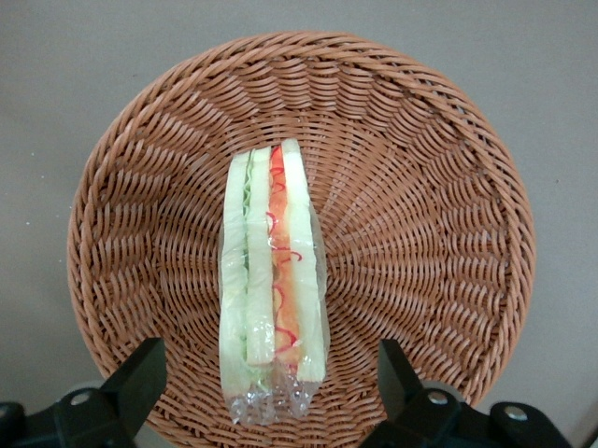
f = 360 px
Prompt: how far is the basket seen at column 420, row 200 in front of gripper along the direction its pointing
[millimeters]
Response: Approx. 106 mm

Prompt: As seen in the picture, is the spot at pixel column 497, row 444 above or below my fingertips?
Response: Below

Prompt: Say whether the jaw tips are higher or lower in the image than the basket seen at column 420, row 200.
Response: Lower

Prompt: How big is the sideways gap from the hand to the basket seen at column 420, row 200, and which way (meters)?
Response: 0.098 m right

